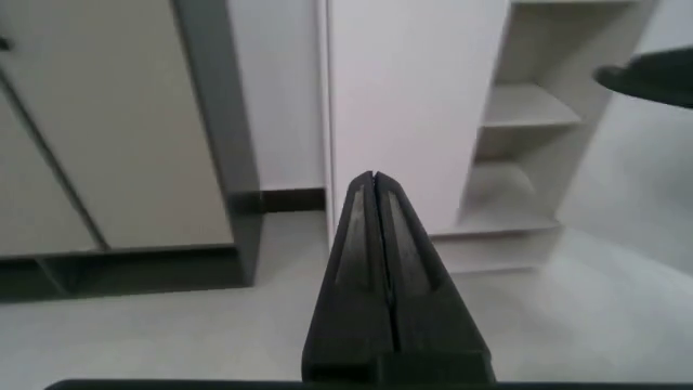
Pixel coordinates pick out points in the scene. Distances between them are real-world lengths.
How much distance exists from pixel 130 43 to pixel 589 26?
756 millimetres

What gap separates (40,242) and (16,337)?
21.7 centimetres

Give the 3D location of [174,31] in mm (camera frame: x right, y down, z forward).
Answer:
(-227, -222, 461)

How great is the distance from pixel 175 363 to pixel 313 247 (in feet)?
1.244

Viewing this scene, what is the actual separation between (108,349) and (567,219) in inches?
37.25

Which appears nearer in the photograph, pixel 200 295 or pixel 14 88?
pixel 14 88

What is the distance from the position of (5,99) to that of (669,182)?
3.343 feet

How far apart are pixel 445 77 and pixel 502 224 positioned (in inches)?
14.48

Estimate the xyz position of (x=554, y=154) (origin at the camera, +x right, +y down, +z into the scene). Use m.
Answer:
(0.436, -0.097, 0.737)

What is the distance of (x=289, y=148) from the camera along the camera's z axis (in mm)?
879

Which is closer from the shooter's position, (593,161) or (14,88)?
(14,88)

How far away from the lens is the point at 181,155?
56.1cm

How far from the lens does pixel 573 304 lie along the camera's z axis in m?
0.761

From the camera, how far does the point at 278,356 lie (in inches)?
26.02

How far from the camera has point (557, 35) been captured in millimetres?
731

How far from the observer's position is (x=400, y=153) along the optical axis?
59.4 centimetres

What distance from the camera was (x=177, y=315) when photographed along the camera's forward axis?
726mm

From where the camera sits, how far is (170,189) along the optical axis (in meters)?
0.597

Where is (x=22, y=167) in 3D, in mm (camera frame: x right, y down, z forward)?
(-509, -52, 546)

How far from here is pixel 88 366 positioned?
64.1 centimetres
